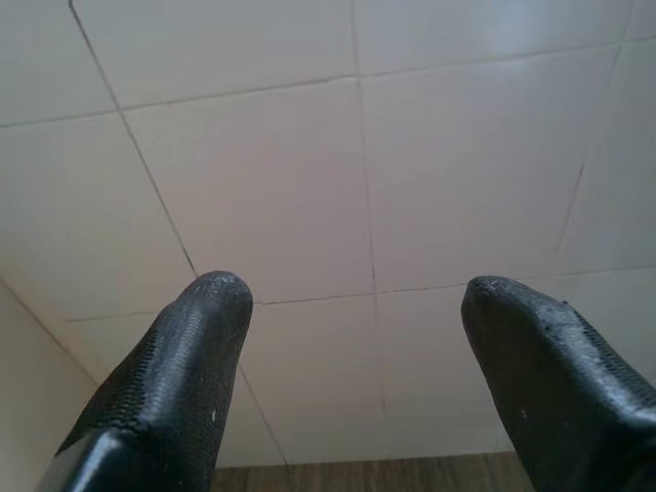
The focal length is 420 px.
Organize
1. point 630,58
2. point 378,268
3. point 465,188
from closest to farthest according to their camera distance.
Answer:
point 630,58
point 465,188
point 378,268

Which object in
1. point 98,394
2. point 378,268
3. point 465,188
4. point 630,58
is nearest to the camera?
point 98,394

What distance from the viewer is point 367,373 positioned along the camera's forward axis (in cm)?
57.8

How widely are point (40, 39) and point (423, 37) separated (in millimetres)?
276

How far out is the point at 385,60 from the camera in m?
0.31

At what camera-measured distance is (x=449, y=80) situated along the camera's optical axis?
1.035 ft

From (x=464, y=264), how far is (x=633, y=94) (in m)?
0.20

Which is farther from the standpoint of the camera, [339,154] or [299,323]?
[299,323]

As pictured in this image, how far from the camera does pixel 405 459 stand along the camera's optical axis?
78.5 cm

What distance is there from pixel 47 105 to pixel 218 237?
7.01 inches

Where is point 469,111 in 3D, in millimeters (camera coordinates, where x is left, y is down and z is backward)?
(-110, -108, -331)

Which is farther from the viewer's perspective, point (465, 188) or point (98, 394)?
point (465, 188)

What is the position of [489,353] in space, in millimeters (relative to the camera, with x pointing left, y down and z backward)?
(-34, 23, -91)

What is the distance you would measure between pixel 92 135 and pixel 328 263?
246 millimetres

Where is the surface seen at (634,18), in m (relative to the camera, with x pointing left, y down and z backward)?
(-0.210, -0.157, -0.288)

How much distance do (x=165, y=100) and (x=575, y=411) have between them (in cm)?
34.5

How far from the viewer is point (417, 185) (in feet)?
1.24

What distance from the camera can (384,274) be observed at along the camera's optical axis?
45.4 cm

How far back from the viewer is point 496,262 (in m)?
0.44

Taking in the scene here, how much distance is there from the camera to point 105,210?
0.40 metres

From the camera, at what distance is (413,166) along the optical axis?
366mm

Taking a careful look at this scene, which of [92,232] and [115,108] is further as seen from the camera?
[92,232]

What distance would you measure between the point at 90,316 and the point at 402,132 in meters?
0.42
